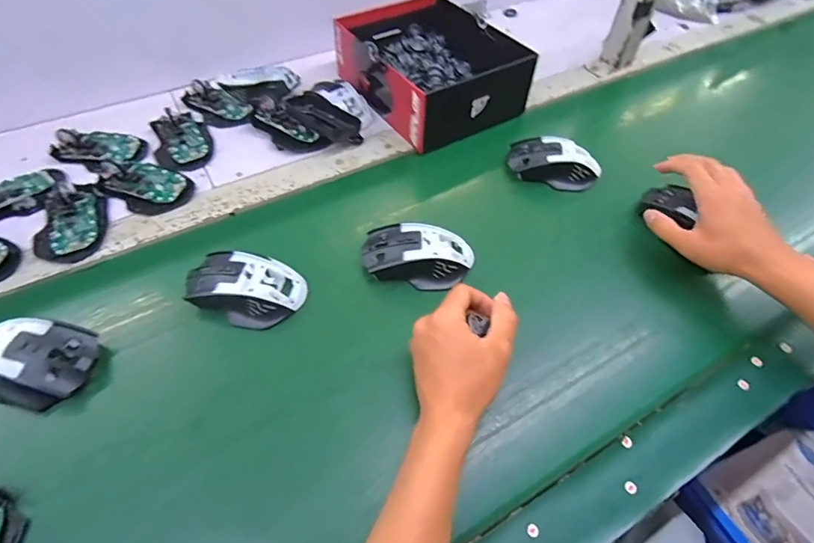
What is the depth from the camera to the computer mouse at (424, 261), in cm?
47.4
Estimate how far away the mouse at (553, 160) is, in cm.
57.3
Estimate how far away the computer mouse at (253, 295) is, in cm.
44.7
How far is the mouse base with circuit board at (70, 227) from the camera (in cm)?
50.7
